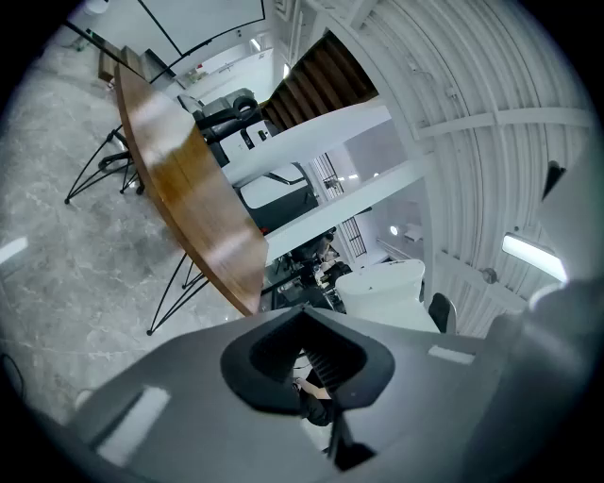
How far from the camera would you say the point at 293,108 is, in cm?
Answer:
The depth is 217.9 centimetres.
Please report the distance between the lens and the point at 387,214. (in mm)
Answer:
It's about 6401 millimetres away.
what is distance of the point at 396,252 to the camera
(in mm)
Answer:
6519 millimetres, roughly.
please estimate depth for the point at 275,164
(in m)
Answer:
Its depth is about 1.965 metres.
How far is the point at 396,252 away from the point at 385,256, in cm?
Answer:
Around 65.2 centimetres, point to point.
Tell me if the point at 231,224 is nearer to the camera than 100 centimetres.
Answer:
Yes.
